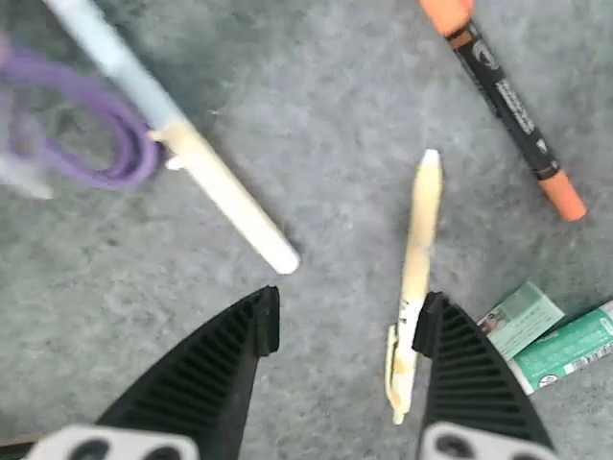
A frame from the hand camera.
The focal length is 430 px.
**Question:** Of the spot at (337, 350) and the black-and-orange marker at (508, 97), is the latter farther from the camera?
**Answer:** nope

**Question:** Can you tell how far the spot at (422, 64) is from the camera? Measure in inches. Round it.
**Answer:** 7 in

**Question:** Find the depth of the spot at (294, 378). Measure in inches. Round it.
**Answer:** 9 in

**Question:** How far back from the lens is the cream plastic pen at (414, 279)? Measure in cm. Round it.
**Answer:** 20 cm

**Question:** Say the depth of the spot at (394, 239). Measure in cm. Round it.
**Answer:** 20 cm

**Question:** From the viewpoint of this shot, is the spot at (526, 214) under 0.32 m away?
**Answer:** yep

